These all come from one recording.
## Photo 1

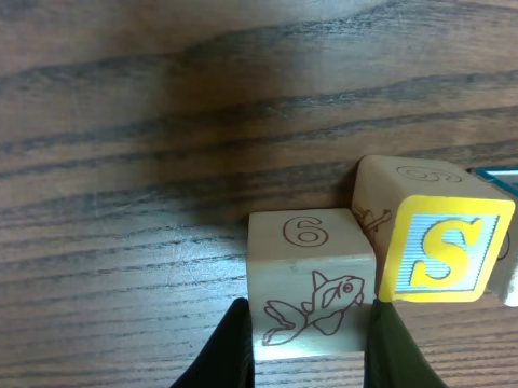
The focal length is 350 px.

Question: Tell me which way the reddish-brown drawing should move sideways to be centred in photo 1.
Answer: Left.

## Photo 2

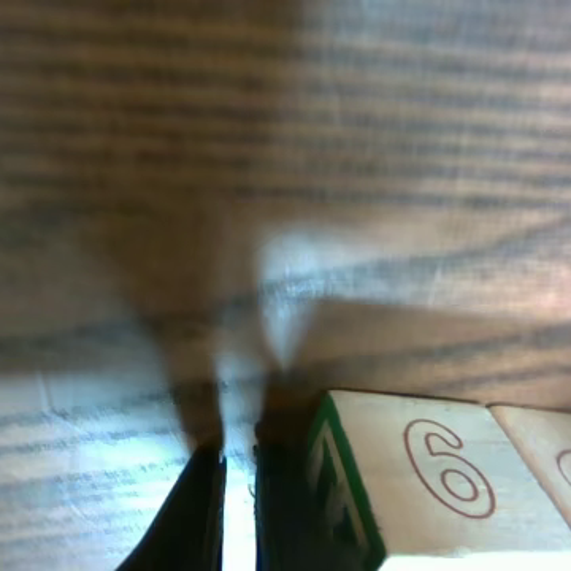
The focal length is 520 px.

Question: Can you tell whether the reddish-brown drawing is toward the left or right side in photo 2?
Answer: Right.

